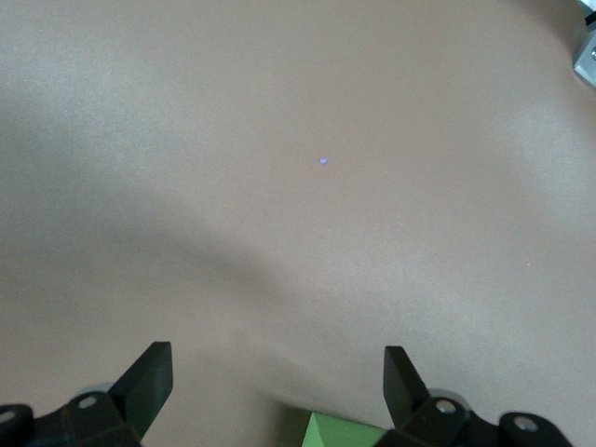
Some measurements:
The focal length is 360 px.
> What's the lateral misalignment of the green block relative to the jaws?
The lateral shift required before the jaws line up with the green block is 27 millimeters right.
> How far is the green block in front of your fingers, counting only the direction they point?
Projected onto the approach axis, the distance from the fingertips to the green block comes to 60 millimeters.
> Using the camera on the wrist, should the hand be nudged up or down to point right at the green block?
The gripper, to aim squarely at the green block, must move in the image down.
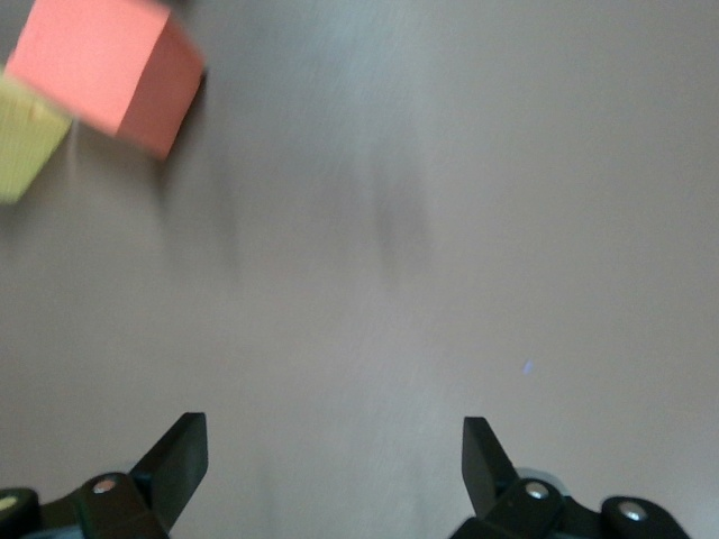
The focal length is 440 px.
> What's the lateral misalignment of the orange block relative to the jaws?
The lateral shift required before the jaws line up with the orange block is 110 millimeters left.
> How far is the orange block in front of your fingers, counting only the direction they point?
Projected onto the approach axis, the distance from the fingertips to the orange block comes to 58 millimeters.
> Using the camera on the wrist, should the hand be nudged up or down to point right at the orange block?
The gripper, to aim squarely at the orange block, must move in the image up.
